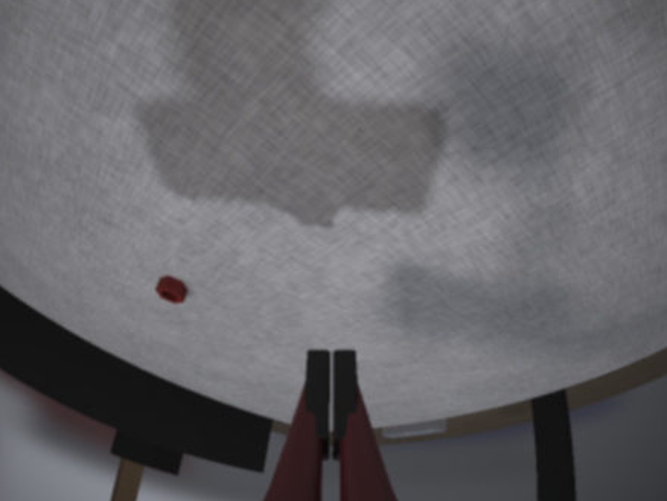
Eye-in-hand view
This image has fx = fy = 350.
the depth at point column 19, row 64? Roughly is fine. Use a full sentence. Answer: Point column 19, row 64 appears at a camera distance of 100 millimetres.
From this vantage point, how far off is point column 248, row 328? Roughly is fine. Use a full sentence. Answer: The camera sees point column 248, row 328 at a depth of 268 millimetres.
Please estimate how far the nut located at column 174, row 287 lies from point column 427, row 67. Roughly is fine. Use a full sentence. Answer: The 3D distance between the nut located at column 174, row 287 and point column 427, row 67 comes to 199 millimetres.
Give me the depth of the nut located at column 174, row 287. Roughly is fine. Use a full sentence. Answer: The estimated depth of the nut located at column 174, row 287 from the camera is 218 millimetres.
